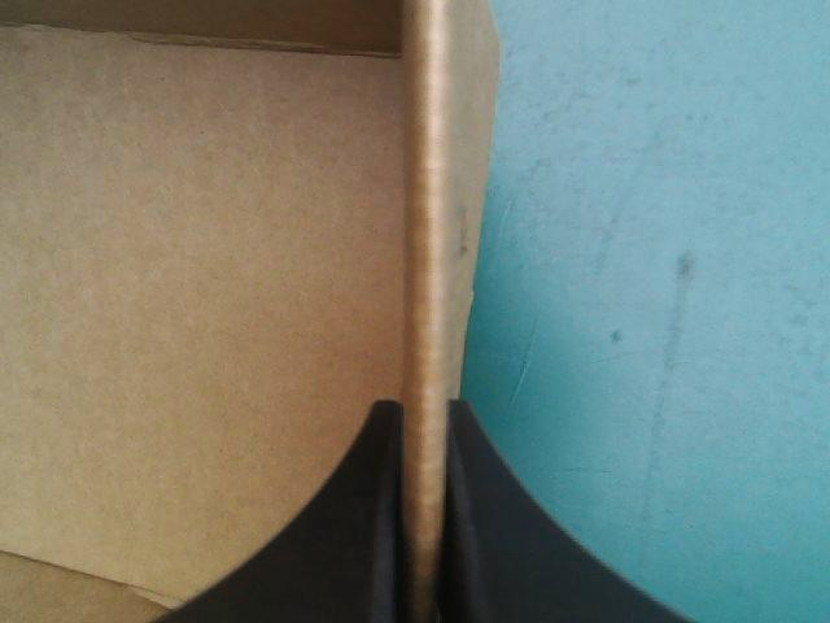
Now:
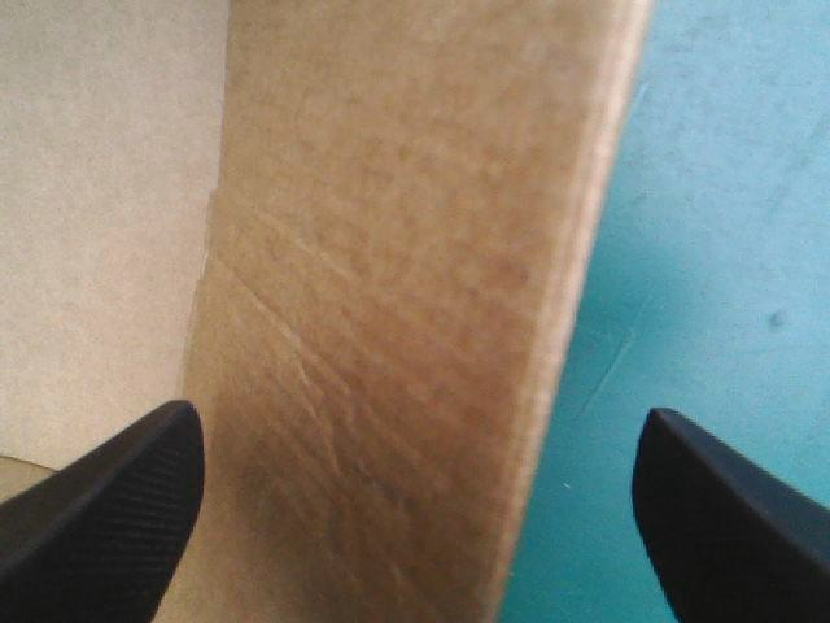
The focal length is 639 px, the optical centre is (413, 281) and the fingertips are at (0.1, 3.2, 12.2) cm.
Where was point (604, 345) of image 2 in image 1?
[513, 366]
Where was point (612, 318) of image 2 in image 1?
[514, 347]
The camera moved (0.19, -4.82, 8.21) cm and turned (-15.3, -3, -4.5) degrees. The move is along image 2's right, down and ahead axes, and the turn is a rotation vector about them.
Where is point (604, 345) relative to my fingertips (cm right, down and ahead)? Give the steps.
Same point in image 1: (513, 366)
Lens distortion: small
With the camera's turn undone = (513, 366) rotated by (15.3, 3, 4.5) degrees = (547, 204)
Disparity in y = 204 - 345 = -141 px
Pixels from centre = 204 - 281 = -77 px
Depth = (focal length × move down - pixels from centre × move ahead) / disparity = (639 × (-4.82) - (-77) × 8.21) / (-141) = (-3079.98 - (-632.17)) / (-141) = -2447.81 / (-141) = 17.4 cm
Right of the camera = (x - centre x) × depth / focal length = (604 - 413) × 17.4 / 639 = 5.2 cm
Down from the camera = (y - centre y) × depth / focal length = (345 - 281) × 17.4 / 639 = 1.7 cm
From the fingertips = (right, down, depth) - fingertips = (5.2, 1.7, 17.4) - (0.1, 3.2, 12.2) = (5.1, -1.5, 5.2) cm
Would the fingertips close on that exact spot? no
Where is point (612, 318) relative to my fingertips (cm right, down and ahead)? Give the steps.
Same point in image 1: (514, 347)
Lens distortion: small
With the camera's turn undone = (514, 347) rotated by (15.3, 3, 4.5) degrees = (551, 184)
Disparity in y = 184 - 318 = -134 px
Pixels from centre = 184 - 281 = -97 px
Depth = (focal length × move down - pixels from centre × move ahead) / disparity = (639 × (-4.82) - (-97) × 8.21) / (-134) = (-3079.98 - (-796.37)) / (-134) = -2283.61 / (-134) = 17.0 cm
Right of the camera = (x - centre x) × depth / focal length = (612 - 413) × 17.0 / 639 = 5.3 cm
Down from the camera = (y - centre y) × depth / focal length = (318 - 281) × 17.0 / 639 = 1.0 cm
From the fingertips = (right, down, depth) - fingertips = (5.3, 1.0, 17.0) - (0.1, 3.2, 12.2) = (5.2, -2.2, 4.8) cm
Would the fingertips close on that exact spot? no
